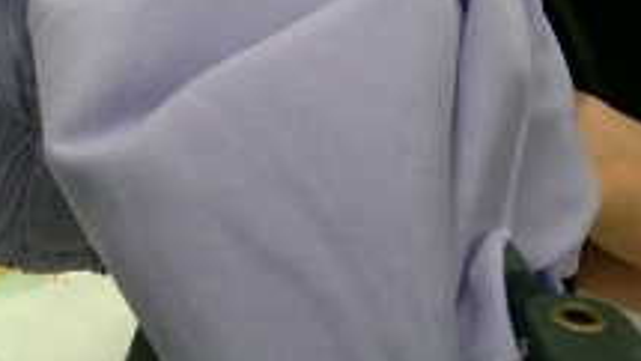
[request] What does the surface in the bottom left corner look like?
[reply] It is a pale, whitish-green surface with a faint coloured pattern.
[request] how far apart the point at (46, 278) and the cloth seen at (275, 120)
[reply] 350 millimeters
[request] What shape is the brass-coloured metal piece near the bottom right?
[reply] A round ring
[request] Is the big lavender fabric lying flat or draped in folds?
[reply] Draped in folds
